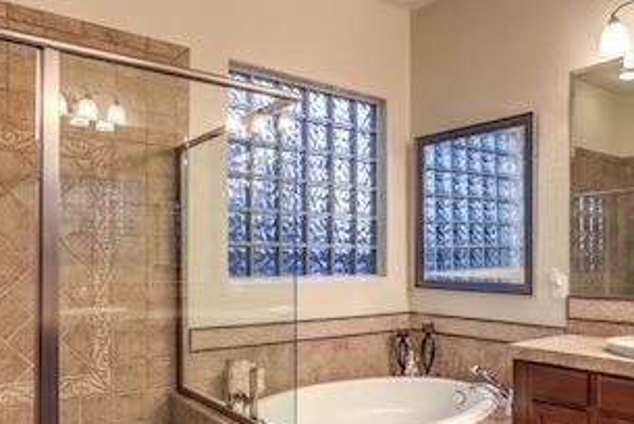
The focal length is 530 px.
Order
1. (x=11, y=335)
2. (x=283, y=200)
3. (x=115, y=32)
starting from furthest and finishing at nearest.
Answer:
(x=283, y=200) → (x=115, y=32) → (x=11, y=335)

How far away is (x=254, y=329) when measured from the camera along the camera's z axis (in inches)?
98.9

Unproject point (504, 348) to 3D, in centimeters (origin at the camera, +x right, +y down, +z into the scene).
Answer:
(107, 80, 300)

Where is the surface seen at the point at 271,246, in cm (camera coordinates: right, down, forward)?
(-25, 20, 285)

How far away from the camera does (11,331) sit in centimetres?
220

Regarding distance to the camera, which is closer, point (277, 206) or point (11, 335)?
point (11, 335)

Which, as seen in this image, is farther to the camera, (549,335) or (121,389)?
(549,335)

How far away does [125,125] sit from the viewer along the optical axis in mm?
2508

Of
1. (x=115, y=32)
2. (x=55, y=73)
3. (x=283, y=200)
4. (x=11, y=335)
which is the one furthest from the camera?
(x=283, y=200)

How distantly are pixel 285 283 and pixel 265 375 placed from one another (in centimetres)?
44

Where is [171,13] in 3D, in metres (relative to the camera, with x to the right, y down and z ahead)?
(-0.74, -0.98, 2.82)

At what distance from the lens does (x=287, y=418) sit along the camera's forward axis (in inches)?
82.9

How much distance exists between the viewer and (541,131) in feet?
9.86

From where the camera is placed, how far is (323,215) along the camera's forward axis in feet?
11.3

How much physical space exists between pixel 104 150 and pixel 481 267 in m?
2.19

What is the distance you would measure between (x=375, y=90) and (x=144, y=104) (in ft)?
5.30

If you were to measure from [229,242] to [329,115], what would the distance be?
49.4 inches

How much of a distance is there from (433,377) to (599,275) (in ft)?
3.76

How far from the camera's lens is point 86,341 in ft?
7.45

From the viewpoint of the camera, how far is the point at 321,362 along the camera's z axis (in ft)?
10.3

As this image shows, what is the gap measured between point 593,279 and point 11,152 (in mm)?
2808

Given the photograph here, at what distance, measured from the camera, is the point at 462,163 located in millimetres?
3415
